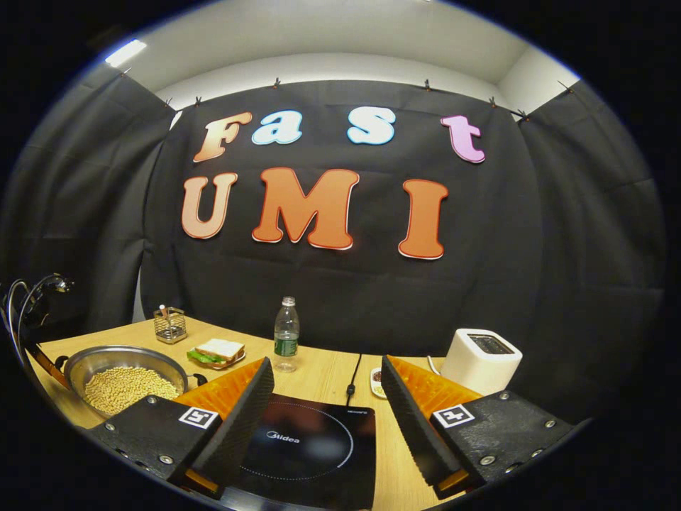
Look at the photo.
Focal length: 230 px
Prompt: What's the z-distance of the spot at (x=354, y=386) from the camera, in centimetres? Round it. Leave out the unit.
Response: 44

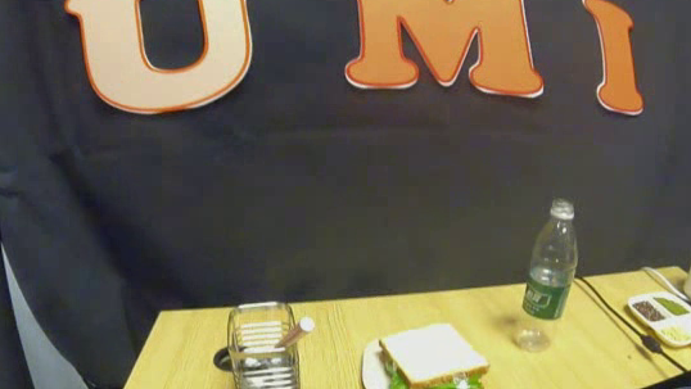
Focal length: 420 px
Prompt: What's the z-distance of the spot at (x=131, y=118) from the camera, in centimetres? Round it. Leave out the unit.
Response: 60

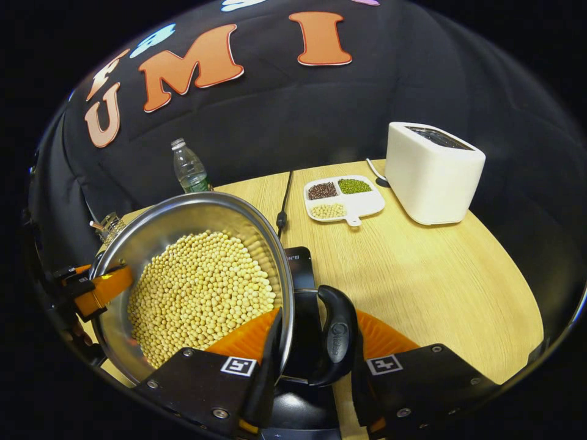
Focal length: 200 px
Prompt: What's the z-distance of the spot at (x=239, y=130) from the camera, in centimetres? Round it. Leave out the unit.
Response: 54

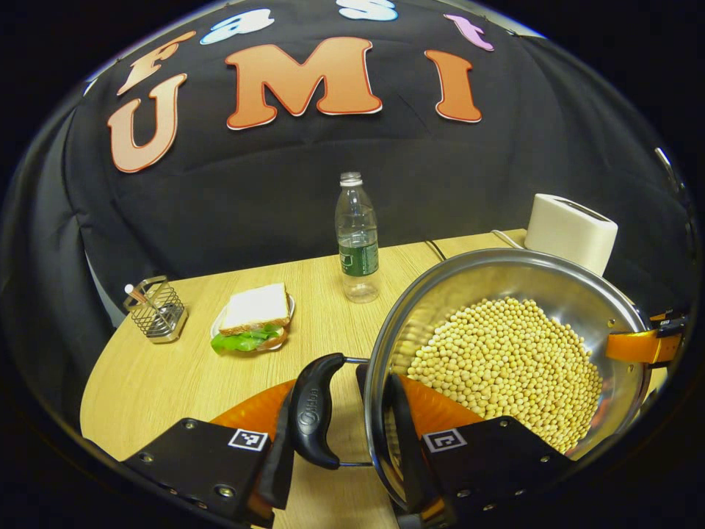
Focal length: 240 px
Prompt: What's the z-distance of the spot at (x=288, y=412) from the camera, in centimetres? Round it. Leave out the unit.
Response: 9

